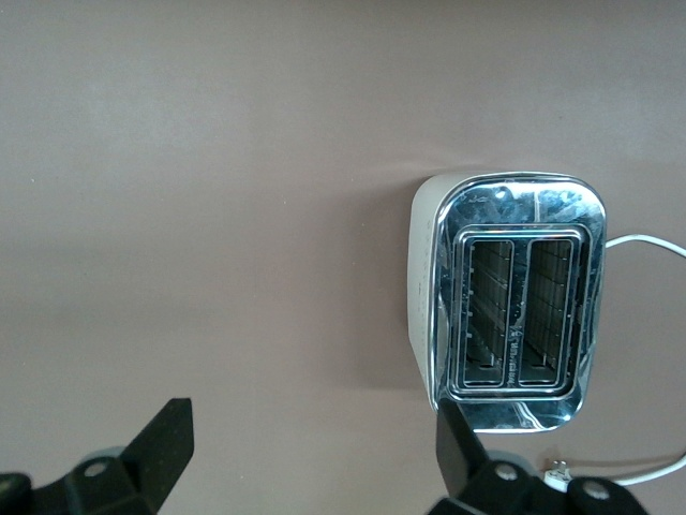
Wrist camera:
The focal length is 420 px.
the table at (214, 162) compared to the toaster at (515, 295), nearer - the toaster
distance camera to the point at (378, 499) - 24.6 inches
depth to the point at (497, 423) - 15.5 inches
the toaster at (515, 295) → the table at (214, 162) length - 15.2 inches
depth of the point at (297, 56) - 19.7 inches
depth of the point at (117, 423) - 23.7 inches
